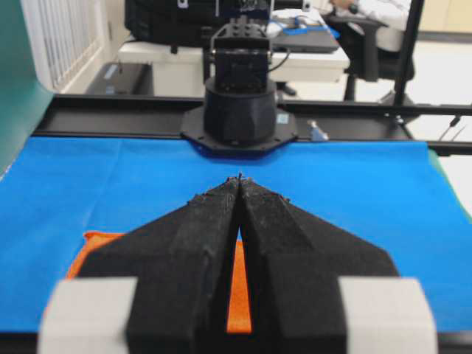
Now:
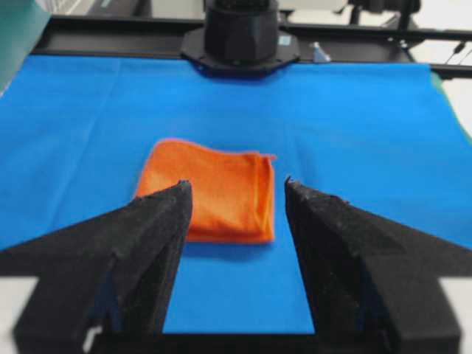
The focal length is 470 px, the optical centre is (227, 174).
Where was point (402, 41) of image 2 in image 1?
[398, 117]
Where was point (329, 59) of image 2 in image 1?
[327, 137]
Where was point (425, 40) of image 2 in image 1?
[421, 115]
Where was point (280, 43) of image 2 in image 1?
[278, 121]
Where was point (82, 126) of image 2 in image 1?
[81, 212]
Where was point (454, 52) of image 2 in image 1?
[450, 126]
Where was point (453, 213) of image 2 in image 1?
[460, 304]
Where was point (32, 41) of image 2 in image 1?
[33, 123]
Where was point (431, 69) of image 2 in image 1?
[428, 147]
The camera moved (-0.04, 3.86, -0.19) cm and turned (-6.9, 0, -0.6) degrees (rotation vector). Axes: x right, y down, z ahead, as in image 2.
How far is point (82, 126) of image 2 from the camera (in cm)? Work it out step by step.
Match in image 1: (81, 212)
Lens distortion: small
With the camera's turn undone = (81, 212) rotated by (6.9, 0, 0.6) degrees = (81, 154)
Disparity in y = 154 − 126 = 28 px
Pixels from centre = 154 − 174 = -20 px
Depth = (focal length × move down − pixels from centre × move ahead) ÷ disparity = (470 × 3.86 − (-20) × (-0.19)) ÷ 28 = (1814.2 − 3.8) ÷ 28 = 1810.4 ÷ 28 = 64.7 cm
